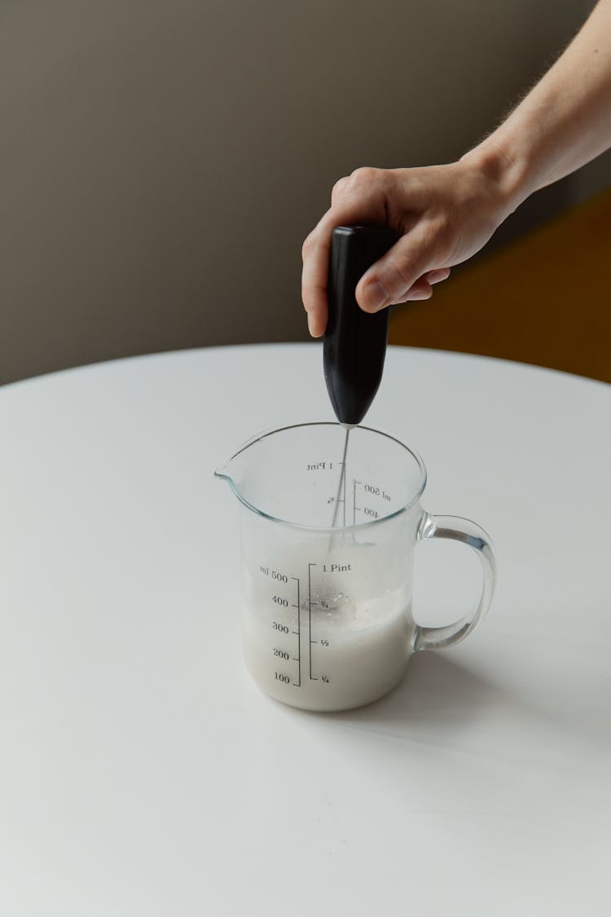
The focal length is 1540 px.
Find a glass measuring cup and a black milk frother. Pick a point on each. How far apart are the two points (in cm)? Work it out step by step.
Glass measuring cup: at (338, 569), depth ≈ 74.5 cm
Black milk frother: at (353, 330), depth ≈ 77.1 cm
Difference across the image ≈ 11.8 cm
Depth difference = 77.1 − 74.5 = 2.6 cm
Total distance = √(difference across the image² + depth difference²) = √(11.8² + 2.6²) = 12.1 cm
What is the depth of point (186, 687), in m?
0.773
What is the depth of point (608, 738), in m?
0.739
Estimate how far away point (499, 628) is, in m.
0.809
